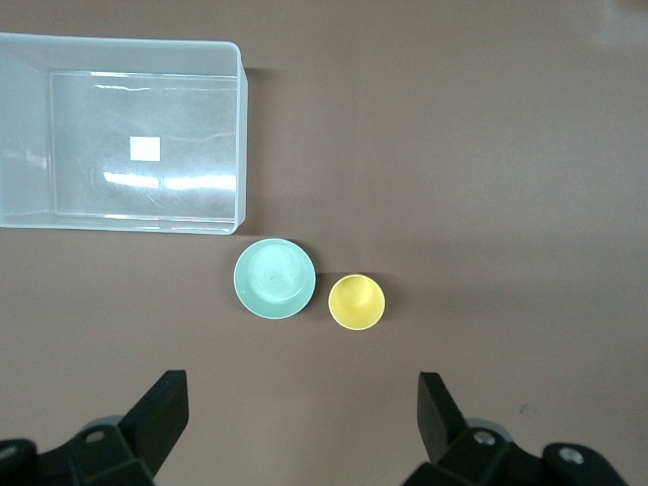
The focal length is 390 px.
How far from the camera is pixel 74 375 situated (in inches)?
24.66

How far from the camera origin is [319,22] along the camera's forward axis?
1.886 feet

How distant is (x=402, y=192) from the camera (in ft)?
1.973

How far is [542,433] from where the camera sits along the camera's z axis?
643mm

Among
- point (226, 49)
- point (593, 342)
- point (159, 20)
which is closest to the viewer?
point (226, 49)

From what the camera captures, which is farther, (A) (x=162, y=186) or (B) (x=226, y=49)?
(A) (x=162, y=186)

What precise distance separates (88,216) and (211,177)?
7.88 inches

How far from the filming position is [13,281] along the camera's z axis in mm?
610

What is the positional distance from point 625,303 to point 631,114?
0.292 m

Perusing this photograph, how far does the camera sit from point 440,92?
1.922 ft

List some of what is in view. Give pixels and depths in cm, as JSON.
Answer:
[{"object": "bowl", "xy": [274, 278], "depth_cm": 61.5}, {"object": "cup", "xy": [356, 302], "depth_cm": 60.1}, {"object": "box", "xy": [241, 142], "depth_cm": 53.8}]

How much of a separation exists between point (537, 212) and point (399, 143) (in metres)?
0.240

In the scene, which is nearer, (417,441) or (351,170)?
(351,170)

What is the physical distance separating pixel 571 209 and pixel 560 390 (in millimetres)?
295

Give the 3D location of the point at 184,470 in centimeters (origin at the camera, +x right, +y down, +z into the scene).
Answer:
(-23.6, 37.0, 64.5)

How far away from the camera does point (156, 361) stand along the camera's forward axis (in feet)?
2.054

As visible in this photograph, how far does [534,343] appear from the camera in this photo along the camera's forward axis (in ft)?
2.056

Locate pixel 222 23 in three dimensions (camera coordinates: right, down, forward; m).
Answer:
(-0.155, -0.330, 0.575)
